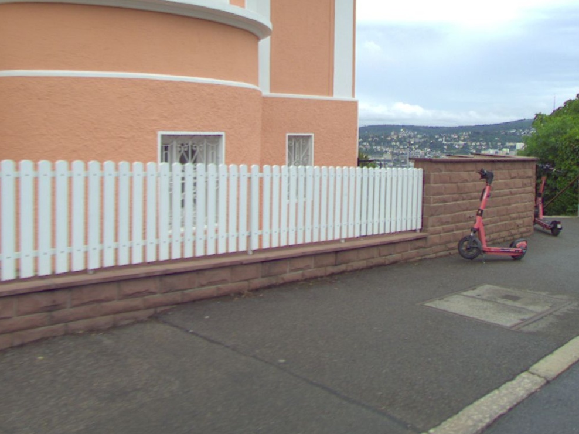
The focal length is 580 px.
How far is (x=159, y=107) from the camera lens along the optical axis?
5794 mm

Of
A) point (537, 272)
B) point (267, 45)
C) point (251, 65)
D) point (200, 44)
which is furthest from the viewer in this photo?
point (267, 45)

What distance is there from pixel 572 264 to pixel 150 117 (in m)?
6.06

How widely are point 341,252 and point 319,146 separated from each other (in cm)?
306

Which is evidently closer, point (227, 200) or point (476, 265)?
point (227, 200)

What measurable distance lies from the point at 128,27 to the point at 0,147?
168 centimetres

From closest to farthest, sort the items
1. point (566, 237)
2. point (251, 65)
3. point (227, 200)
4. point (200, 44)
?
1. point (227, 200)
2. point (200, 44)
3. point (251, 65)
4. point (566, 237)

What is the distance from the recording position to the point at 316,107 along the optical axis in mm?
9230

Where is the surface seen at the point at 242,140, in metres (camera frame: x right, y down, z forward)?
(-0.56, -0.87, 6.82)

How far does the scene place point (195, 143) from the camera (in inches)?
245

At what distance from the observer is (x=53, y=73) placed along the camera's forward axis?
5.19 meters

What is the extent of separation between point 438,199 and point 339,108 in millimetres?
2366

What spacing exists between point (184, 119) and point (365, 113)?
15.1 feet

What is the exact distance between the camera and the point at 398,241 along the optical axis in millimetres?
7589

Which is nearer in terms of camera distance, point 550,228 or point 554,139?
point 550,228

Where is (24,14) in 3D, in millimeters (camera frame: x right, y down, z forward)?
(-2492, -1827, 5127)

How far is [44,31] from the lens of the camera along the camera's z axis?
518 centimetres

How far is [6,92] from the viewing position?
205 inches

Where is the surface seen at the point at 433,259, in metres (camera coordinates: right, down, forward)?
(1.92, 0.54, 8.17)

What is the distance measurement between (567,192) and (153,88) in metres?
12.2

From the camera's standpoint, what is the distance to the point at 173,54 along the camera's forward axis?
585 cm

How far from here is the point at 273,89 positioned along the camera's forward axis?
27.9 feet

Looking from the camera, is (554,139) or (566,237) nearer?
(566,237)
